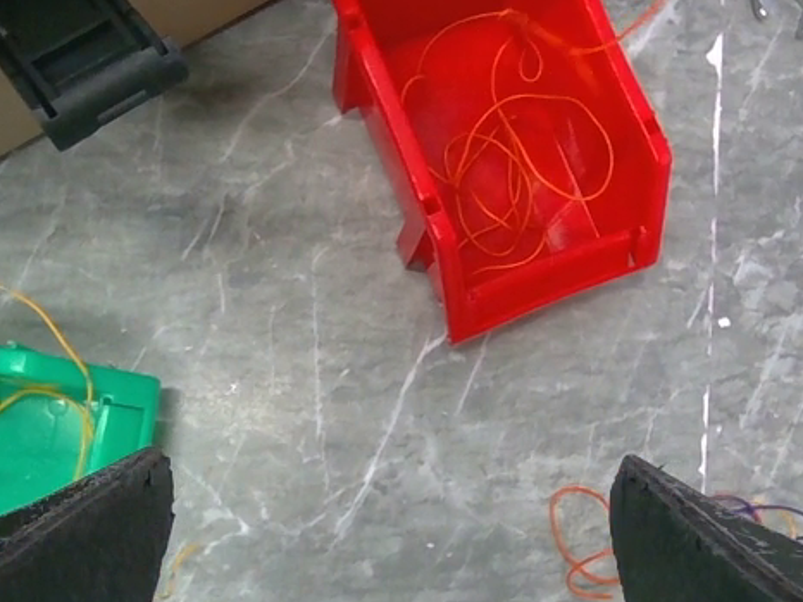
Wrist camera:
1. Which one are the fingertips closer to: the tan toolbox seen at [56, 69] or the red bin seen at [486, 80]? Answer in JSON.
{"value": "tan toolbox"}
